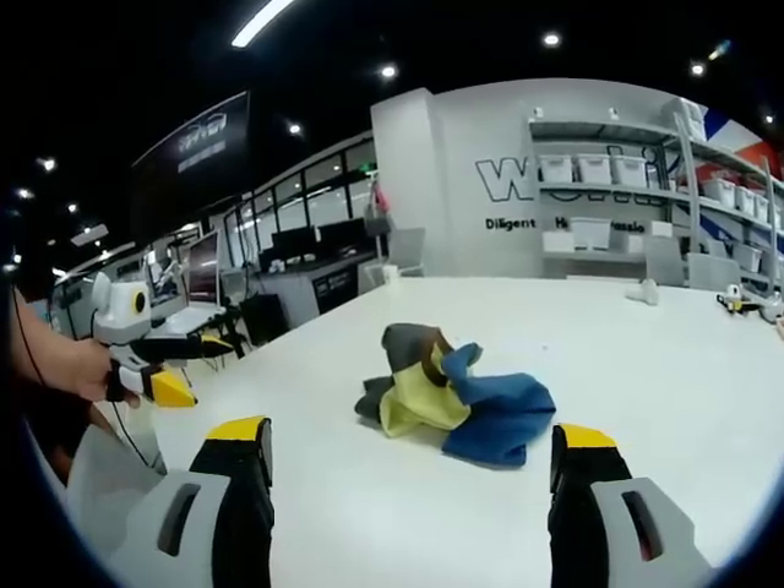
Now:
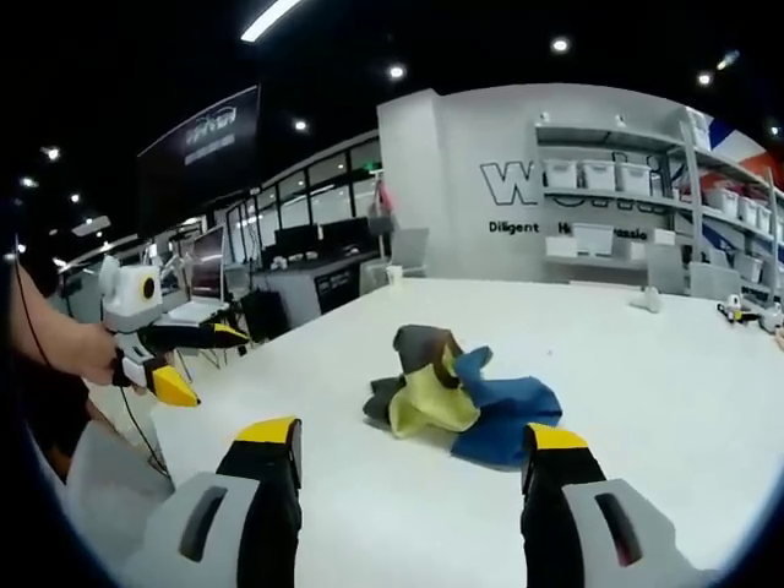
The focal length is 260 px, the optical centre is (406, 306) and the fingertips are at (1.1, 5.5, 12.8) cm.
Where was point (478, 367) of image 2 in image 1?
[465, 364]
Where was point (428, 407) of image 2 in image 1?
[417, 405]
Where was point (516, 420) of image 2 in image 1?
[507, 418]
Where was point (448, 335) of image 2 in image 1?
[437, 332]
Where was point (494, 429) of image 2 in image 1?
[484, 427]
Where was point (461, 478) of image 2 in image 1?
[451, 476]
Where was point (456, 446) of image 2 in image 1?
[447, 444]
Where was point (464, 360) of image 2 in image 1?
[452, 358]
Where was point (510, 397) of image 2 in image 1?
[500, 394]
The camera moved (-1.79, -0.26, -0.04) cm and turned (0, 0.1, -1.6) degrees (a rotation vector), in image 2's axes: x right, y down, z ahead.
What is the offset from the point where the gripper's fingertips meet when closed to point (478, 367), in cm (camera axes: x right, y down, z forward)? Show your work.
Match in image 1: (465, 364)
Lens distortion: too large to triangulate
Estimated depth: about 28.6 cm
Right of the camera: about 8.2 cm
Down from the camera: about 7.0 cm
Offset = (right, down, depth) - fingertips = (8.2, 7.0, 28.6) - (1.1, 5.5, 12.8) = (7.1, 1.5, 15.8) cm
Between the fingers? no
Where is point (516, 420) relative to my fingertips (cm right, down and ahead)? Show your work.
Match in image 1: (507, 418)
Lens distortion: too large to triangulate
Estimated depth: about 28.1 cm
Right of the camera: about 13.6 cm
Down from the camera: about 14.2 cm
Offset = (right, down, depth) - fingertips = (13.6, 14.2, 28.1) - (1.1, 5.5, 12.8) = (12.5, 8.7, 15.3) cm
Between the fingers? no
